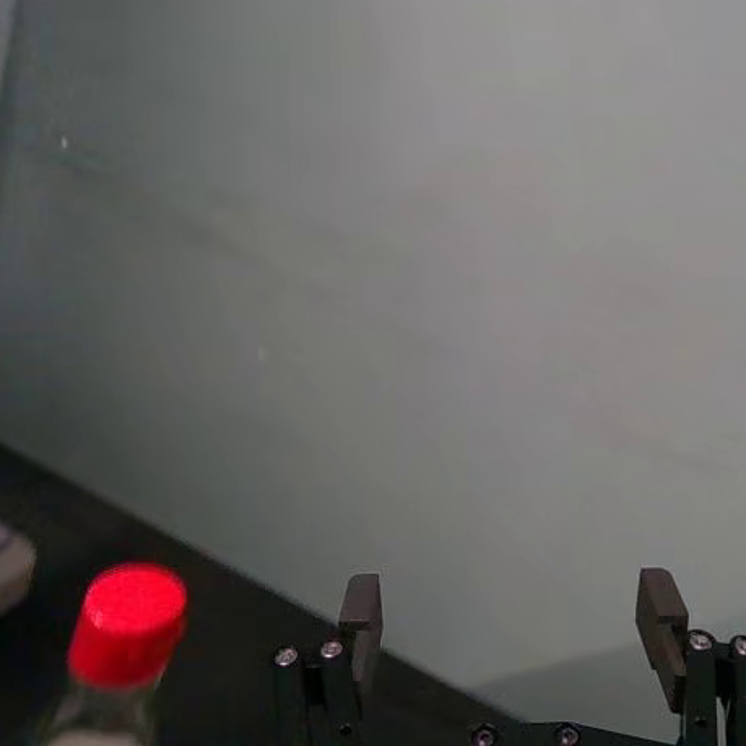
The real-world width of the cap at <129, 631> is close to 3.1 centimetres.
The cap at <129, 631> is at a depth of 18.9 centimetres.
